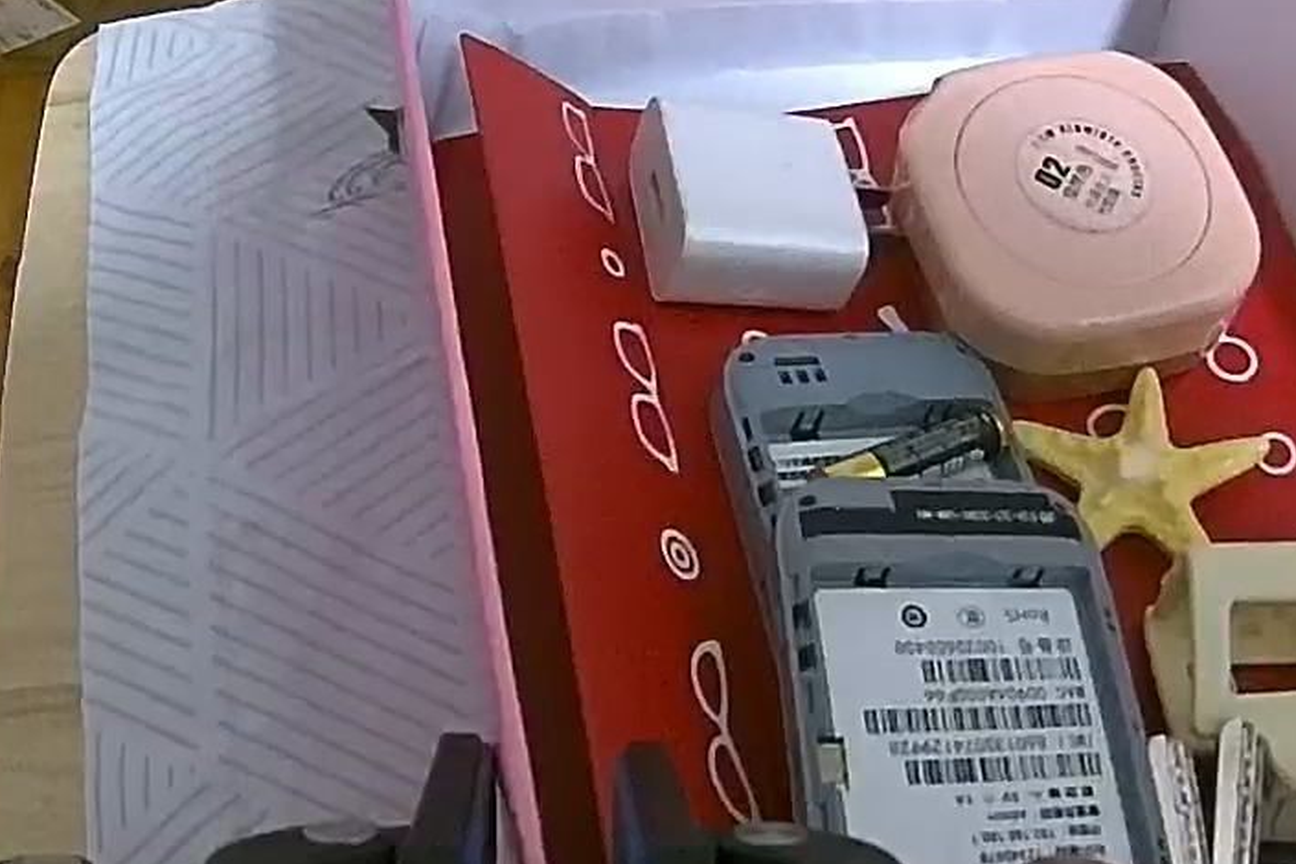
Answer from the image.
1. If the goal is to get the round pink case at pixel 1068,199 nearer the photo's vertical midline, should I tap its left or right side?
right
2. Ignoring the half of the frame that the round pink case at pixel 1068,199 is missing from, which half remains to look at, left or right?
right
